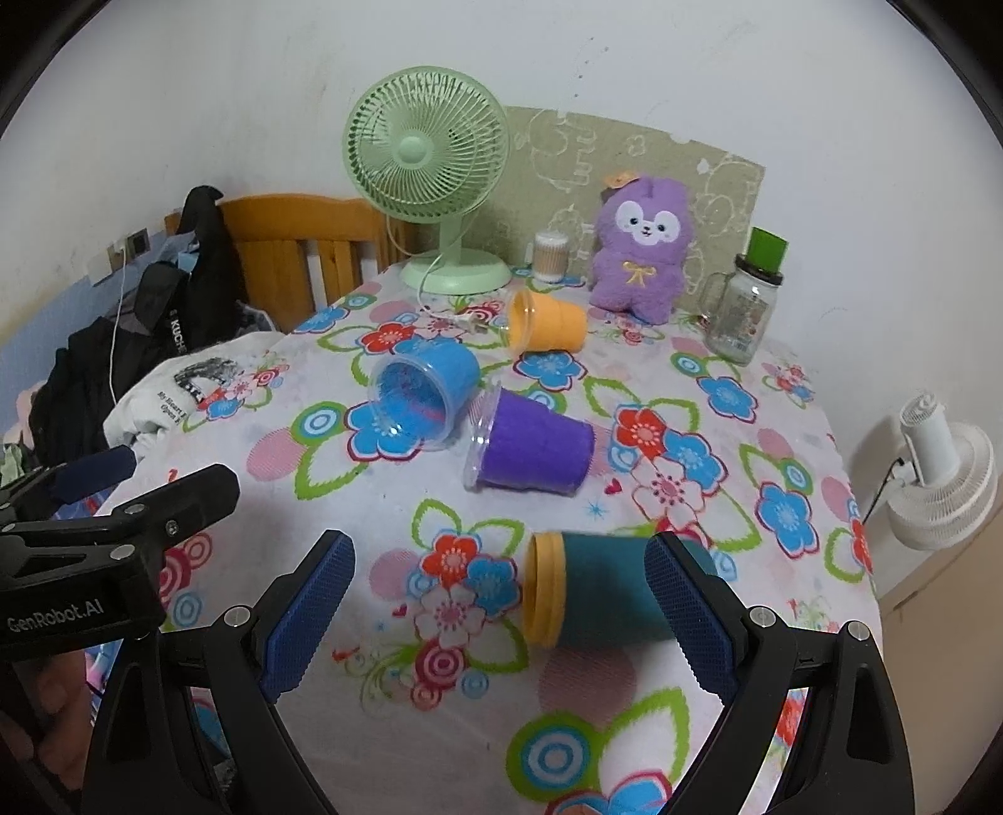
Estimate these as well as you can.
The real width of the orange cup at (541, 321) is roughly 6 cm.
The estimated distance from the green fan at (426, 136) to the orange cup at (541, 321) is 26 cm.
